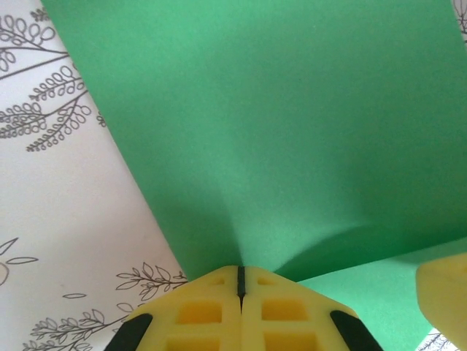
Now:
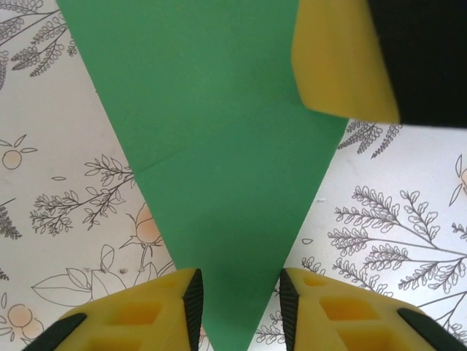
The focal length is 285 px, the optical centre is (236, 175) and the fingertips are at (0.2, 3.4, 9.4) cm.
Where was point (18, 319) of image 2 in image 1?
out of view
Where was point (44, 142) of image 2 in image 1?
[51, 249]
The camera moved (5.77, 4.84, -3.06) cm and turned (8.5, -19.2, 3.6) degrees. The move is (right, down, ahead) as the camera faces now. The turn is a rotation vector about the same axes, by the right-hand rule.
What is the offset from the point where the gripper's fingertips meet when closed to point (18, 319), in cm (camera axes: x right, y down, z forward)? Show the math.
Same point in image 1: out of view, so can't triangulate
Depth ~ 12.1 cm
Right of the camera = (x - centre x) * depth / focal length = (18 - 236) * 12.1 / 285 = -9.3 cm
Down from the camera = (y - centre y) * depth / focal length = (319 - 175) * 12.1 / 285 = 6.1 cm
Offset = (right, down, depth) - fingertips = (-9.3, 6.1, 12.1) - (0.2, 3.4, 9.4) = (-9.5, 2.7, 2.7) cm
If I closed now, would that point be between the fingertips? no
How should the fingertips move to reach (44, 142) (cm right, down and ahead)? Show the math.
Same point in image 1: (51, 249)
Lens distortion: small
Without the rotation = (51, 249) rotated by (-8.5, 19.2, -3.6) degrees = (166, 290)
Disparity in y = 290 - 142 = 148 px
Pixels from centre = 290 - 175 = 115 px
Depth = (focal length * move down - pixels from centre * move ahead) / disparity = (285 * 4.84 - 115 * (-3.06)) / 148 = (1379.4 - (-351.9)) / 148 = 1731.3 / 148 = 11.7 cm
Right of the camera = (x - centre x) * depth / focal length = (44 - 236) * 11.7 / 285 = -7.9 cm
Down from the camera = (y - centre y) * depth / focal length = (142 - 175) * 11.7 / 285 = -1.4 cm
Offset = (right, down, depth) - fingertips = (-7.9, -1.4, 11.7) - (0.2, 3.4, 9.4) = (-8.1, -4.8, 2.3) cm
If I closed now, would that point be between the fingertips? no
